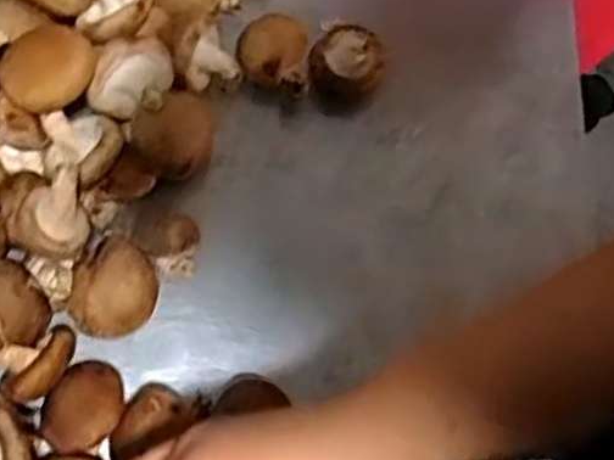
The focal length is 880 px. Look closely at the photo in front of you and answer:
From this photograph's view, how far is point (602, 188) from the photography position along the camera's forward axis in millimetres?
1569

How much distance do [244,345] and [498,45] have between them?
0.879 ft

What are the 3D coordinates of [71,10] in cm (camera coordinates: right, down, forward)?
(-13.5, -12.7, 48.7)

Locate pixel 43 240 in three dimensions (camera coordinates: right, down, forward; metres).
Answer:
(-0.138, 0.006, 0.445)

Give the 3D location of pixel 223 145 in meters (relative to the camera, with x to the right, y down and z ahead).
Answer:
(-0.052, -0.052, 0.538)

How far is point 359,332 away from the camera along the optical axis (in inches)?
20.18

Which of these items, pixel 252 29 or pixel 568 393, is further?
pixel 252 29

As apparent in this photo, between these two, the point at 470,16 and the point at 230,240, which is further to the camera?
the point at 470,16

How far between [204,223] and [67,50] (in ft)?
0.424

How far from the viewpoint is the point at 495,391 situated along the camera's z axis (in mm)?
357

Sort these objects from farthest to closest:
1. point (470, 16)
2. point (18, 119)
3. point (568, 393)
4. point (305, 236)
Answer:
point (470, 16) → point (305, 236) → point (18, 119) → point (568, 393)

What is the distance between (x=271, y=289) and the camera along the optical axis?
513mm

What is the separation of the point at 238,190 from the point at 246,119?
0.051 meters

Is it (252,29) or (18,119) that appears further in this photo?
(252,29)

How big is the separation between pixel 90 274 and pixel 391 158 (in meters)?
0.205

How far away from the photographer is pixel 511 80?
1.949ft

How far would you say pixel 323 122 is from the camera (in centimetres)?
55.5

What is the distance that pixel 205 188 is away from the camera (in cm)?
52.3

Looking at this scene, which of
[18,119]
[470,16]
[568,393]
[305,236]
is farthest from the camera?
[470,16]

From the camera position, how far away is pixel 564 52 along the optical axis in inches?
24.04

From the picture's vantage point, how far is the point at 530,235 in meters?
0.555

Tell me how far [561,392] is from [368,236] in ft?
0.647

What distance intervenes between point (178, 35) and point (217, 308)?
0.167 metres
